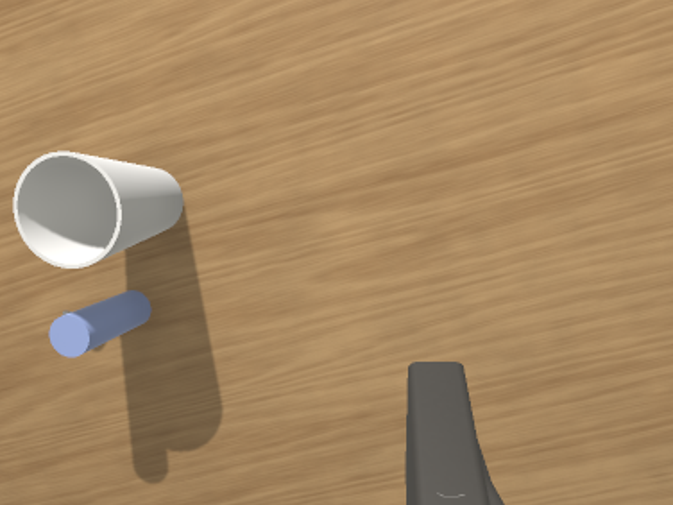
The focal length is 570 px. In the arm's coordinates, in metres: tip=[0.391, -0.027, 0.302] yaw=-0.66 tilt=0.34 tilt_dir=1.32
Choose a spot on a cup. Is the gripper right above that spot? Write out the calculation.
Cup: pixel (85, 206)
Going straight down, the gripper lands at: (419, 206)
Offset right in the image ≈ -0.260 m
Offset up in the image ≈ -0.001 m
Image right, in the arm's axes = (cos(yaw), sin(yaw)) = (cos(-0.66), sin(-0.66)) = (0.790, -0.613)
Image up, in the arm's axes = (-sin(yaw), cos(yaw)) = (0.613, 0.790)
Move = offset right × image right + offset up × image up = -0.260 × (0.790, -0.613) + (-0.001) × (0.613, 0.790) = (-0.206, 0.159) m
New position = tip + move = (0.391, -0.027) + (-0.206, 0.159) = (0.185, 0.132) m
Length of the move = √((-0.206)² + 0.159²) = 0.260 m
Lined up (within 0.02 m)? 0.260 ≥ 0.02, so no
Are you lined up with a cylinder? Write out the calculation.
Cylinder: pixel (99, 323)
Going straight down, the gripper lands at: (419, 206)
Offset right in the image ≈ -0.238 m
Offset up in the image ≈ -0.088 m
Image right, in the arm's axes = (cos(yaw), sin(yaw)) = (cos(-0.66), sin(-0.66)) = (0.790, -0.613)
Image up, in the arm's axes = (-sin(yaw), cos(yaw)) = (0.613, 0.790)
Move = offset right × image right + offset up × image up = -0.238 × (0.790, -0.613) + (-0.088) × (0.613, 0.790) = (-0.242, 0.076) m
New position = tip + move = (0.391, -0.027) + (-0.242, 0.076) = (0.149, 0.049) m
Length of the move = √((-0.242)² + 0.076²) = 0.254 m
Lined up (within 0.02 m)? 0.254 ≥ 0.02, so no
